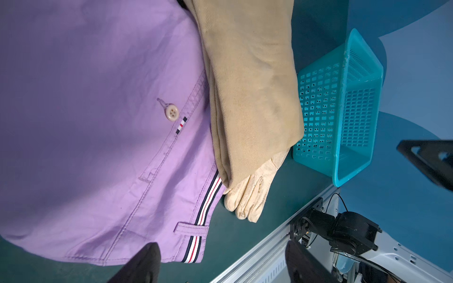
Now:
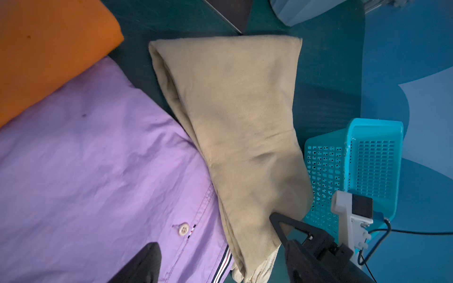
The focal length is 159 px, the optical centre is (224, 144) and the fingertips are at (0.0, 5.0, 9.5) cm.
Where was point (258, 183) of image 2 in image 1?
[256, 87]
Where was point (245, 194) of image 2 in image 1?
[242, 87]
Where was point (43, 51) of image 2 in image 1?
out of view
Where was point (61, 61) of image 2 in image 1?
out of view
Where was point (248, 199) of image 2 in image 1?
[245, 95]
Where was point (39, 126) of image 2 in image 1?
out of view
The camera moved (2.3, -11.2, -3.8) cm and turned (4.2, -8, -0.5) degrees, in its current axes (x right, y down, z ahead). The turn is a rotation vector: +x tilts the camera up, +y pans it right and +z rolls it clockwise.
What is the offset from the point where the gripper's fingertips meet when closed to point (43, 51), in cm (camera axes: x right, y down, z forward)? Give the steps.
In image 1: out of view, so can't triangulate
Depth by eye ~ 12.9 cm
Right of the camera ~ -14.7 cm
Down from the camera ~ -7.2 cm
Offset = (right, down, depth) - fingertips = (-14.7, -7.2, 12.9) - (0.0, 5.0, 9.5) = (-14.7, -12.2, 3.4) cm
Between the fingers? no
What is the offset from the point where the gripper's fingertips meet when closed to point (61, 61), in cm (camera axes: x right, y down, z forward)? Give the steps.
In image 1: out of view, so can't triangulate
Depth by eye ~ 13.7 cm
Right of the camera ~ -14.1 cm
Down from the camera ~ -6.8 cm
Offset = (right, down, depth) - fingertips = (-14.1, -6.8, 13.7) - (0.0, 5.0, 9.5) = (-14.1, -11.8, 4.2) cm
Between the fingers? no
